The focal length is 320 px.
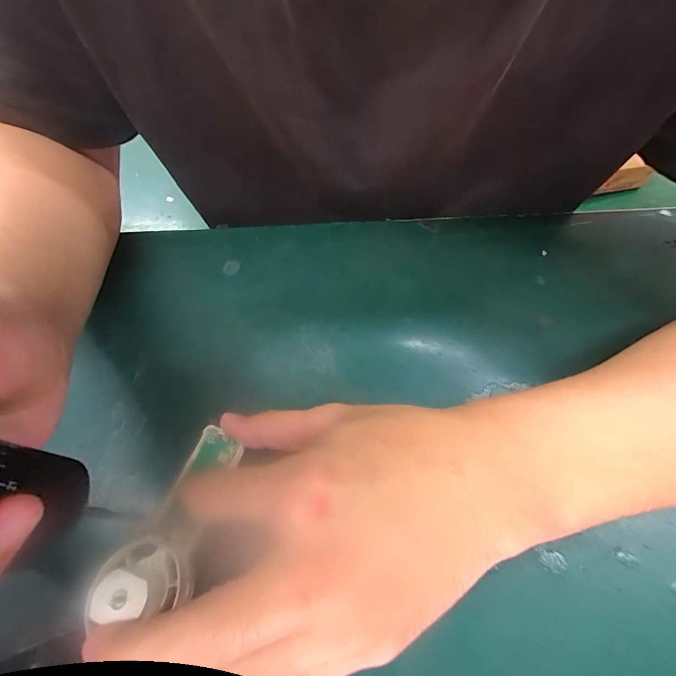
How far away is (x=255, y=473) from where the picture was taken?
0.113 metres

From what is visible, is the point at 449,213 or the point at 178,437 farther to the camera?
the point at 449,213

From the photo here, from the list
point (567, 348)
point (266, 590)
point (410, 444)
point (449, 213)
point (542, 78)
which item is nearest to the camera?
point (266, 590)

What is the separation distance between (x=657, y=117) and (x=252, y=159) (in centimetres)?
24.5

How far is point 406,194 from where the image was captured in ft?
0.814

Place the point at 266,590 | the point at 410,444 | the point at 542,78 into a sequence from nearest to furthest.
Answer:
the point at 266,590
the point at 410,444
the point at 542,78

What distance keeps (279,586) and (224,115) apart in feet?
0.872

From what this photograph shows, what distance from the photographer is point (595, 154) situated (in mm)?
192

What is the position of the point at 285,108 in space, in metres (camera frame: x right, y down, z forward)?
(-0.035, -0.151, 0.212)

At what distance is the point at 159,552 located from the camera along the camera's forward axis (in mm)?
148

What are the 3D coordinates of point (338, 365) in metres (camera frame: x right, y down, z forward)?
(0.001, 0.017, 0.202)

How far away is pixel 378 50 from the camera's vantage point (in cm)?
17.5

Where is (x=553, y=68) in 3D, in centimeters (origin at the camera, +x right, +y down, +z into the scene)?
(11.5, -14.3, 17.0)

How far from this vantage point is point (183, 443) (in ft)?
0.642

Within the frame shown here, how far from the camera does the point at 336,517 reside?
10.1 centimetres

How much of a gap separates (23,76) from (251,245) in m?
0.162

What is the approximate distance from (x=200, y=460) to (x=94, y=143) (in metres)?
0.245

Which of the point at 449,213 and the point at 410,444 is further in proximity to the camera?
the point at 449,213

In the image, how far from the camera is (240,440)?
0.166 meters

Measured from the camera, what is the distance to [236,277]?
23.9 cm

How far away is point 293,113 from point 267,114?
0.018m

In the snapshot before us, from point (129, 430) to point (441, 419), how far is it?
18.0cm
